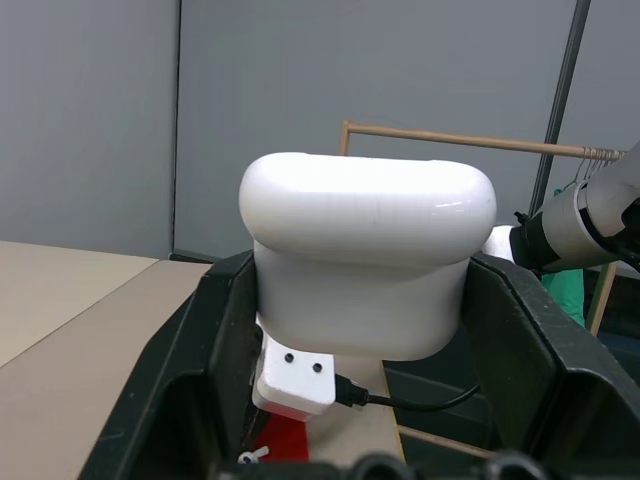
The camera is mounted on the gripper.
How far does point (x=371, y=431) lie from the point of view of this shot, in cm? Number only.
32.9
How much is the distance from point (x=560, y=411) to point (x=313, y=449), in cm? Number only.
28.5
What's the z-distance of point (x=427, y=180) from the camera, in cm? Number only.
7.7
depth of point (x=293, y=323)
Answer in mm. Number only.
93
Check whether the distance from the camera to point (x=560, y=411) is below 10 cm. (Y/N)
Y
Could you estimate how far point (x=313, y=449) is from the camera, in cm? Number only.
30.7
